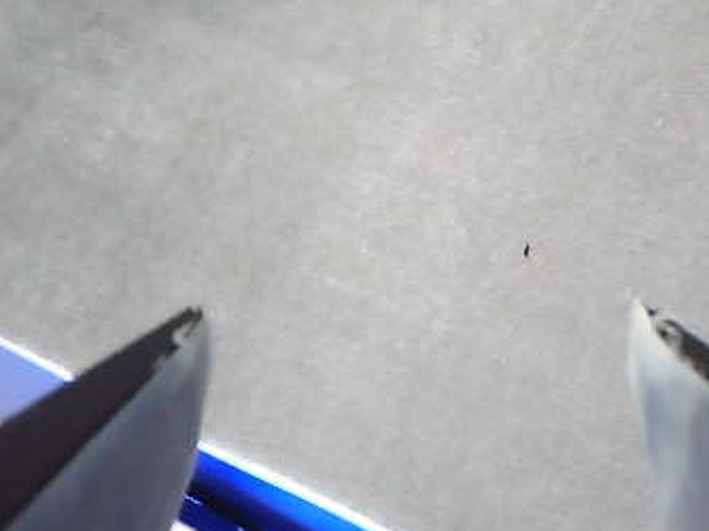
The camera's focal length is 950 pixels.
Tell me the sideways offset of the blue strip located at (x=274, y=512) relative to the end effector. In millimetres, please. About 64 millimetres left, I think.
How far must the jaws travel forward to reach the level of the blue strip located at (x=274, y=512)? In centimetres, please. Approx. 19.0 centimetres.
